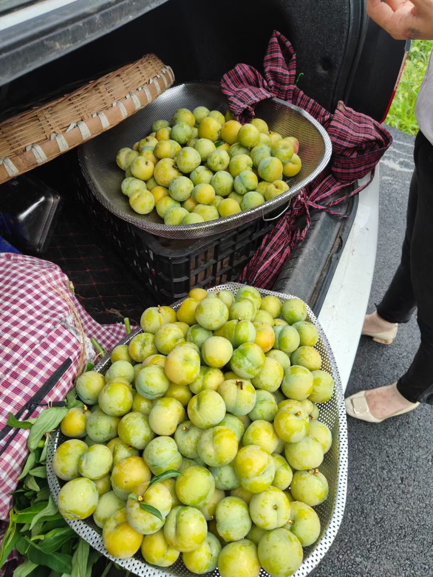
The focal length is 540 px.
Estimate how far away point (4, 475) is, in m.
0.63
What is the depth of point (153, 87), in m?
0.89
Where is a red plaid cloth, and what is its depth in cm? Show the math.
Pixel: (342, 164)
Edges: (271, 286), (282, 34)
Size in pixels = sqrt((282 - 271)**2 + (286 - 34)**2) = 252 px
True size ~ 46.4 cm
Depth = focal length * true size / size in pixels = 540 * 46.4 / 252 = 99.4 cm
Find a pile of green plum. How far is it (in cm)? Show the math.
Pixel: (206, 166)
Edges: (123, 180), (297, 156)
Size in pixels = sqrt((297 - 123)**2 + (180 - 156)**2) = 176 px
True size ~ 31.1 cm
Depth = focal length * true size / size in pixels = 540 * 31.1 / 176 = 95.4 cm
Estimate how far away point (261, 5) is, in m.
0.98
